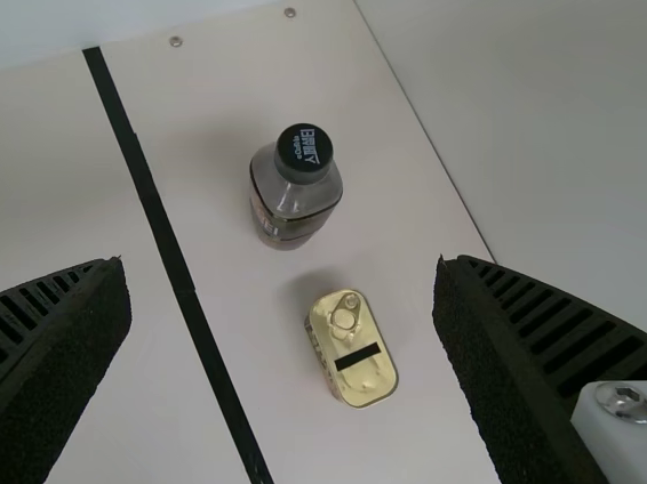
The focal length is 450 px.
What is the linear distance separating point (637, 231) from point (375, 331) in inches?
8.56

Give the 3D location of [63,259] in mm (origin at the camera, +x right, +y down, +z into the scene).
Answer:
(-245, 17, 414)

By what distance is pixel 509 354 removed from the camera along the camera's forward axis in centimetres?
7.8

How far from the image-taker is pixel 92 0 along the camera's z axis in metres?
0.43

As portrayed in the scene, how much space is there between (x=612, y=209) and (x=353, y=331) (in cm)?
22.7

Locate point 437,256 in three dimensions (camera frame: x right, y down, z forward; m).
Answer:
(0.121, 0.015, 0.481)

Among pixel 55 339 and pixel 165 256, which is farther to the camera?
pixel 165 256

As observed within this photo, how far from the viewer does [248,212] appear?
458mm

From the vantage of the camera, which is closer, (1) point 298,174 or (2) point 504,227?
(1) point 298,174

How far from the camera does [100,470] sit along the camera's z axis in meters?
0.37

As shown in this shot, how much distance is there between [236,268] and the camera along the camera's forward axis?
440 mm

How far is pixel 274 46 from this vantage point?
1.700 ft

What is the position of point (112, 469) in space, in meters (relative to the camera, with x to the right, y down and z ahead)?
(-0.179, 0.194, 0.375)

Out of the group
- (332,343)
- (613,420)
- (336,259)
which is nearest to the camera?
(613,420)

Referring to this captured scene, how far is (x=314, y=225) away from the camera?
0.38 metres

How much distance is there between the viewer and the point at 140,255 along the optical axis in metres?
0.43

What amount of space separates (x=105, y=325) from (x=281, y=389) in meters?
0.34

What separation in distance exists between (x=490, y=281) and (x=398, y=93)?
46.8 cm

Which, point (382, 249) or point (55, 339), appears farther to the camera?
point (382, 249)

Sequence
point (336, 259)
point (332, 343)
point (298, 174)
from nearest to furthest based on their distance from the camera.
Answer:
1. point (298, 174)
2. point (332, 343)
3. point (336, 259)

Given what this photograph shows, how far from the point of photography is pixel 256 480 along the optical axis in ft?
1.29

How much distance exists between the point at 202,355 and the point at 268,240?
0.12 metres

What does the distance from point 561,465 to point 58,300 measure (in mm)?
95
